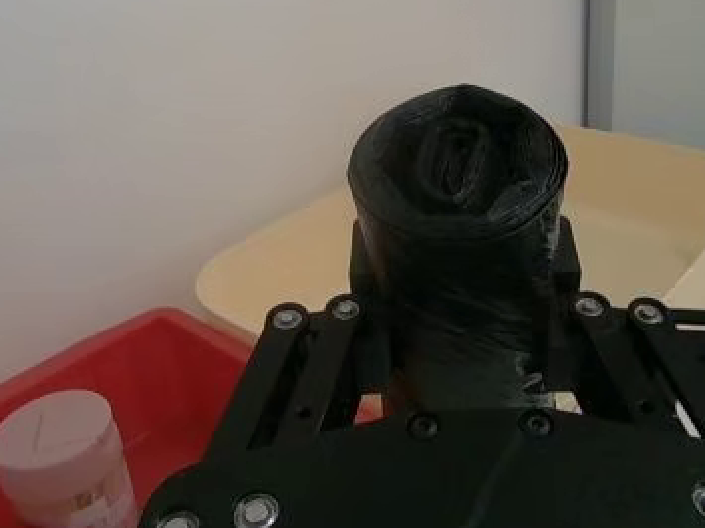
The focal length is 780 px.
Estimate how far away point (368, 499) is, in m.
0.11
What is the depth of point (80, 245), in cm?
45.5
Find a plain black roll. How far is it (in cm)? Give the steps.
Position in the image: (457, 175)
Endpoints: (367, 252), (554, 242)
Span in pixels = √((554 − 367)² + (252 − 242)²) = 187 px
Real span ≈ 3.7 cm
Distance from the camera = focal length × real span / span in pixels = 780 × 3.7 / 187 = 15.4 cm
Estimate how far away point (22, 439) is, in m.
0.34
